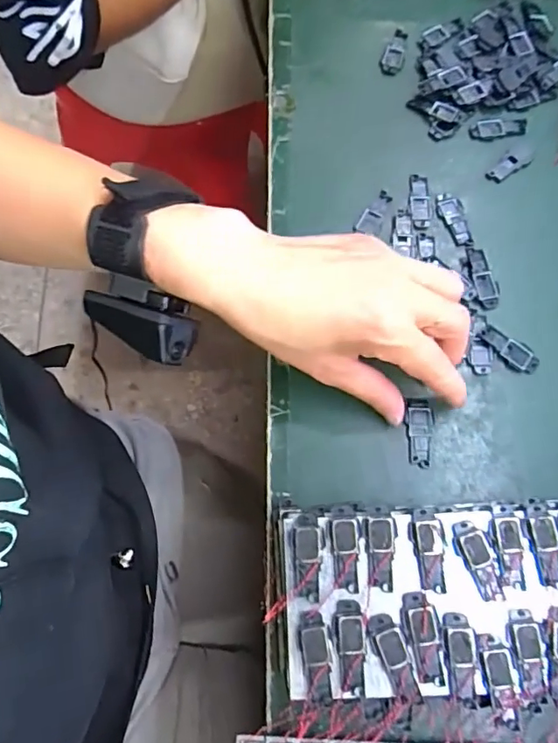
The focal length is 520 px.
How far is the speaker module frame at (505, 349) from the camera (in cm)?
32.3
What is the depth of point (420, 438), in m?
0.31
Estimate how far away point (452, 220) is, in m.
0.35
